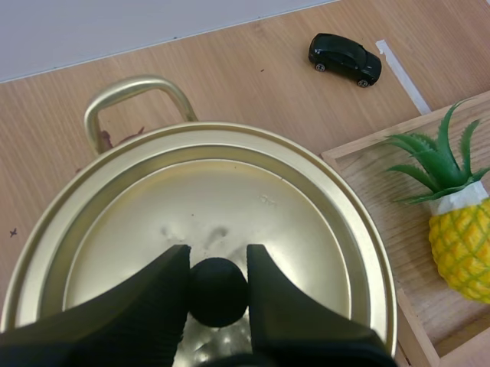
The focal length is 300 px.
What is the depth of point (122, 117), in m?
0.23
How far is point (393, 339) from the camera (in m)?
0.14
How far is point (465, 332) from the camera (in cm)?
20.5
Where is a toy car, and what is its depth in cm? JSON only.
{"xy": [345, 60], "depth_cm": 25.6}
